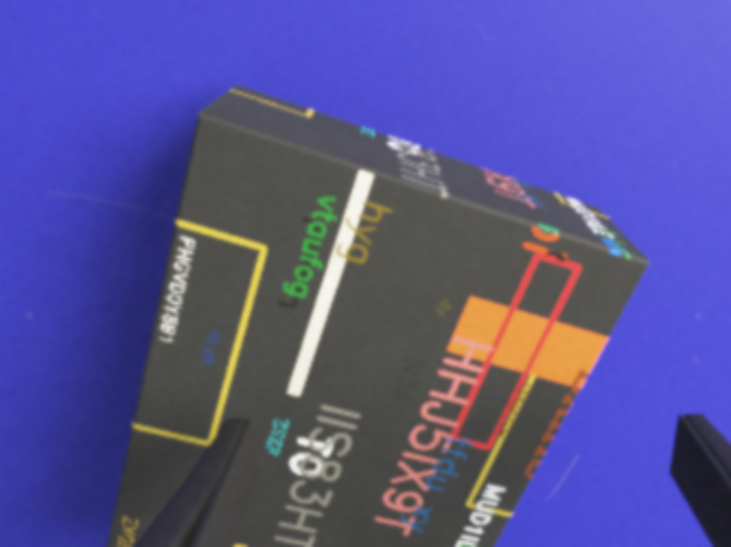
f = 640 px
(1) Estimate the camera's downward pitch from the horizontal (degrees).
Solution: 65
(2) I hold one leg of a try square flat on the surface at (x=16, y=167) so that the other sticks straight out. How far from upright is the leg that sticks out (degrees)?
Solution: 0
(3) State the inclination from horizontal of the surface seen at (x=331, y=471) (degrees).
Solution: 0
